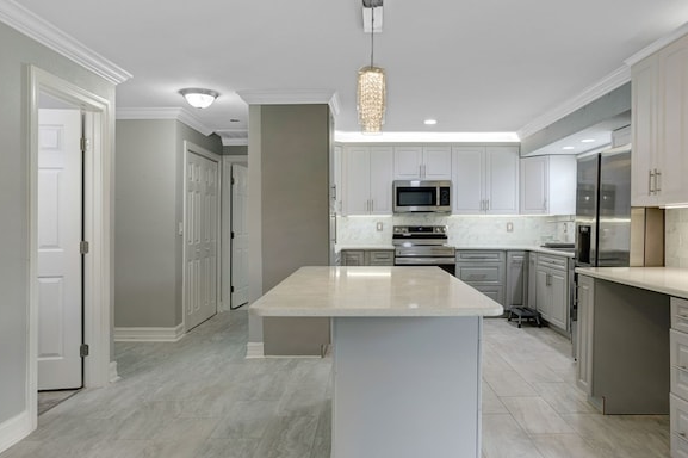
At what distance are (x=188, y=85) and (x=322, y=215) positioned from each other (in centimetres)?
155

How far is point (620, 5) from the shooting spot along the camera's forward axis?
93.3 inches

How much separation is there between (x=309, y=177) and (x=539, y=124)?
2.78 m

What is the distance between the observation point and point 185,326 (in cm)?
479

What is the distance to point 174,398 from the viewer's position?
9.87ft

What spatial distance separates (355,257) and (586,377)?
3.03m

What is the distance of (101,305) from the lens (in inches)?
127

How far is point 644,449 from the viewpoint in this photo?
232cm

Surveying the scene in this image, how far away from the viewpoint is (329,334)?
13.0 feet

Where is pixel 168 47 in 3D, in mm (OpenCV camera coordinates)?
(-1152, -1194, 2950)

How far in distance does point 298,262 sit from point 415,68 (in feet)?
6.11

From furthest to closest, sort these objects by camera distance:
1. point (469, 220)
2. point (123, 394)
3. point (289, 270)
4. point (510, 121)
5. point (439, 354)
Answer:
point (469, 220)
point (510, 121)
point (289, 270)
point (123, 394)
point (439, 354)

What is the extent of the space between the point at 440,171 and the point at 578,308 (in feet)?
10.1

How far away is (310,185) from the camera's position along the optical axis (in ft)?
12.9

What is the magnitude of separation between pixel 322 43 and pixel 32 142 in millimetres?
1810

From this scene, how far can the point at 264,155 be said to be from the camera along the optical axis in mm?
3955

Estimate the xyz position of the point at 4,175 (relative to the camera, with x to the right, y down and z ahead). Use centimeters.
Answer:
(-178, -28, 234)

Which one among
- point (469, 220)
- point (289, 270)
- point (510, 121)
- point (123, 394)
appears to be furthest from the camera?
point (469, 220)

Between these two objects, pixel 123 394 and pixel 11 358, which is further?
pixel 123 394

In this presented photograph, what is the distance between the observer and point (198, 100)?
385 cm

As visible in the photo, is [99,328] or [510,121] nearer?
[99,328]

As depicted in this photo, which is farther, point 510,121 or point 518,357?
point 510,121

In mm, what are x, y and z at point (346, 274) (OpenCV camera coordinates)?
(13, 256, 2477)
